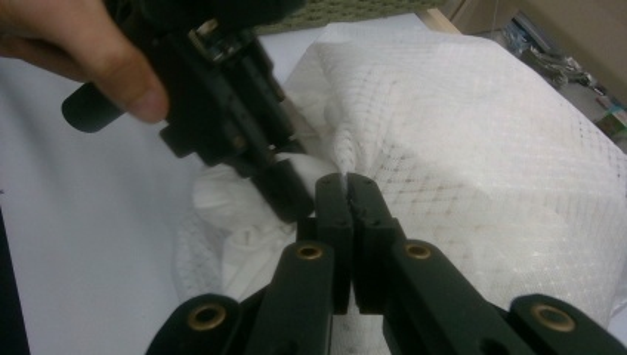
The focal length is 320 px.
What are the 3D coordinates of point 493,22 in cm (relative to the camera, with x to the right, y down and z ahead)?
(104.0, -89.1, 184.1)

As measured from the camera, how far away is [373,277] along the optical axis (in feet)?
0.26

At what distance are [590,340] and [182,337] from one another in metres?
0.06

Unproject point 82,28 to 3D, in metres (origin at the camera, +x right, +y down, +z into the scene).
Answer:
(-0.079, -0.051, 0.109)

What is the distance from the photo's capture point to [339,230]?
0.08m

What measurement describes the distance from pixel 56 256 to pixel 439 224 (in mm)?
230

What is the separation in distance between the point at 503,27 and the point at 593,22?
0.69 m

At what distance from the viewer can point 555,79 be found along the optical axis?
191.4 centimetres

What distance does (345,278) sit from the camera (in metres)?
0.08

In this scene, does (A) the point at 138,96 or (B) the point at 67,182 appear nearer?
(A) the point at 138,96

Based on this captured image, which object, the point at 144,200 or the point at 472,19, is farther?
the point at 472,19

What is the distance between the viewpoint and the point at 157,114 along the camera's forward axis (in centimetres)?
12.9

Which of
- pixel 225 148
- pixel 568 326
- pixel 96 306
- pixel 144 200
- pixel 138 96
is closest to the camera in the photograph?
pixel 568 326

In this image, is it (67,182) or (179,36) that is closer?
(179,36)

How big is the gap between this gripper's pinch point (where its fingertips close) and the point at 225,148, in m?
0.06

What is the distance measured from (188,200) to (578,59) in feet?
5.84

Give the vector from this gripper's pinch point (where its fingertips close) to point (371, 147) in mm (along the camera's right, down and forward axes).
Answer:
(19, -21, 38)

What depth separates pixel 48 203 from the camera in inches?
8.53

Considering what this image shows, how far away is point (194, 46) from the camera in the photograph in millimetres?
127

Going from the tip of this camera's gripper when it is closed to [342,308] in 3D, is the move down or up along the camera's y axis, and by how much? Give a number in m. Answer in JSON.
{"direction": "down", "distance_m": 0.025}

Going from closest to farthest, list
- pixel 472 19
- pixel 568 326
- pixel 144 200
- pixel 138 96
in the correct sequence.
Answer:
pixel 568 326 → pixel 138 96 → pixel 144 200 → pixel 472 19

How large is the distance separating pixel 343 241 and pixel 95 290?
0.643 ft

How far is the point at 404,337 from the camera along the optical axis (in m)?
0.07

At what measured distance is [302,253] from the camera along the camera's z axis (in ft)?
0.24

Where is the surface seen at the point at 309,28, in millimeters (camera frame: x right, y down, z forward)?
(-4, -176, 380)

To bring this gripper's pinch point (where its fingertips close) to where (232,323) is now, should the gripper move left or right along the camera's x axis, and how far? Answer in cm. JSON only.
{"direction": "left", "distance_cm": 2.2}

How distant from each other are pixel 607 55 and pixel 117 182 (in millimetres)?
1797
